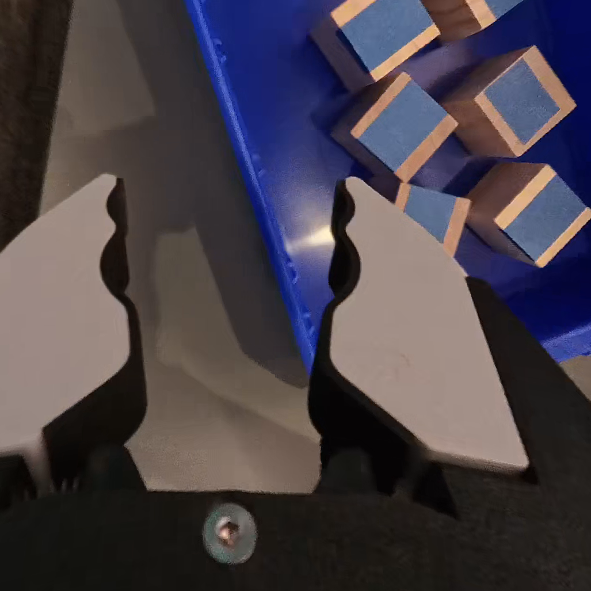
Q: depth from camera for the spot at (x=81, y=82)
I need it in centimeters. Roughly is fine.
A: Approximately 22 cm.
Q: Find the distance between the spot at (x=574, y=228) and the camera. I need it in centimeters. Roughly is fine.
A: The depth is 26 cm.
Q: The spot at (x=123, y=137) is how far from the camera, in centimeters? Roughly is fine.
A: 23 cm.
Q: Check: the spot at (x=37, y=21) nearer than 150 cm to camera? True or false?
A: true
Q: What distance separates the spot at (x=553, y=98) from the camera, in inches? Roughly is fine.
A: I'd estimate 9 in.
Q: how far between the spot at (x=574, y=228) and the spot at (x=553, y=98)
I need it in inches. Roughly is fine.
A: Estimated: 3 in.
